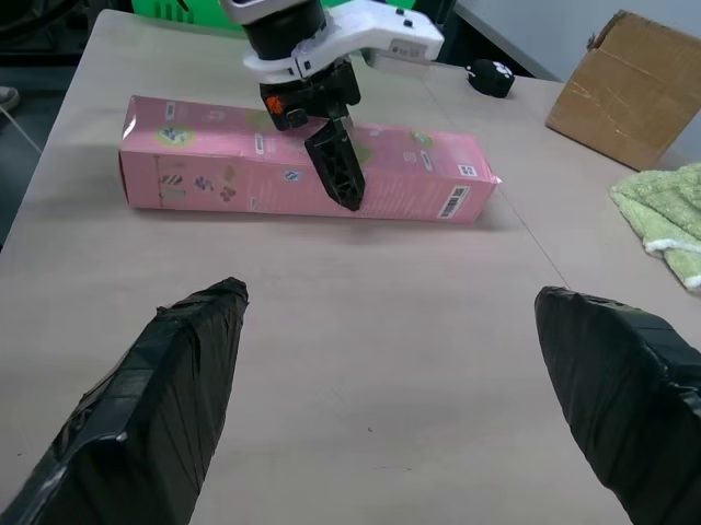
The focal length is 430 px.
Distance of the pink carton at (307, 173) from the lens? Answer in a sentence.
The z-distance from the camera to the pink carton at (307, 173) is 305 mm.

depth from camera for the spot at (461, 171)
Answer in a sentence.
From where the picture was taken, the spot at (461, 171) is about 337 mm away.

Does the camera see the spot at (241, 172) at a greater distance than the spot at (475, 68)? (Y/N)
N.

